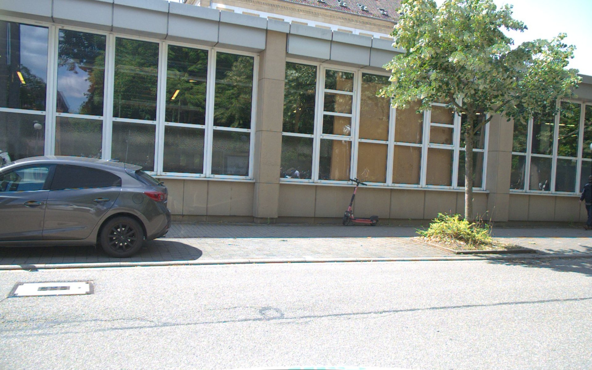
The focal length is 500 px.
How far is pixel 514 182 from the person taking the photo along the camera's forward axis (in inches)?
701

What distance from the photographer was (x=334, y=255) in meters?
9.34

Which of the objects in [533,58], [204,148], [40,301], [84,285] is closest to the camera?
[40,301]

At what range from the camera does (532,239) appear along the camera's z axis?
1306cm

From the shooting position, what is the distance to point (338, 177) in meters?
13.9

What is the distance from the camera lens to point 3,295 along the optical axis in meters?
5.61

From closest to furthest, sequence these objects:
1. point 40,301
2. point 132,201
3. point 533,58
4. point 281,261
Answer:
point 40,301 → point 132,201 → point 281,261 → point 533,58

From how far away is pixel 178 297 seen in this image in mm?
5828

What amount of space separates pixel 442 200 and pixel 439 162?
3.62 feet

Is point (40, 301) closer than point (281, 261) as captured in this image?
Yes

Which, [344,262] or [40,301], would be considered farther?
[344,262]

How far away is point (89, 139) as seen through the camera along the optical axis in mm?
11358

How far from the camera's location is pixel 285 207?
13.0 metres

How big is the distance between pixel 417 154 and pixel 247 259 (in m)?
8.06

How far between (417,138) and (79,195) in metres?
10.1

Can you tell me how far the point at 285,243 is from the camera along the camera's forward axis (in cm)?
1009

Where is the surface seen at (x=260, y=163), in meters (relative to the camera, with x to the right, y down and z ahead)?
(-1.02, -0.43, 12.44)

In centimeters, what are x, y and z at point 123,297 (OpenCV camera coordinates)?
(-205, 127, 576)

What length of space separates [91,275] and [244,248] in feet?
9.79

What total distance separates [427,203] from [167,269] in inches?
364

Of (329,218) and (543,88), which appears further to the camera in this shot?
(329,218)

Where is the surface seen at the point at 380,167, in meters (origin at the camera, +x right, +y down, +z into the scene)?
(2.28, -0.40, 14.31)

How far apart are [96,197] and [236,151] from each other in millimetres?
7203
